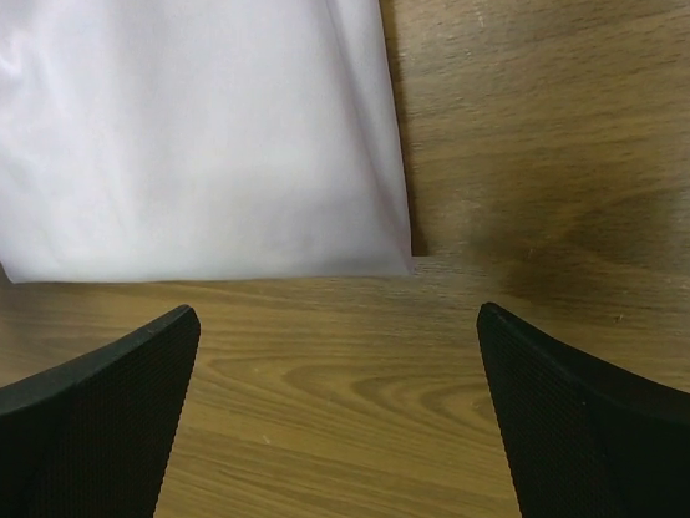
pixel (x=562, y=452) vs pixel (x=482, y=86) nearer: Pixel (x=562, y=452)
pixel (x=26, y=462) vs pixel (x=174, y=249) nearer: Pixel (x=26, y=462)
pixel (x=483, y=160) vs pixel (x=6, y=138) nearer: Pixel (x=483, y=160)
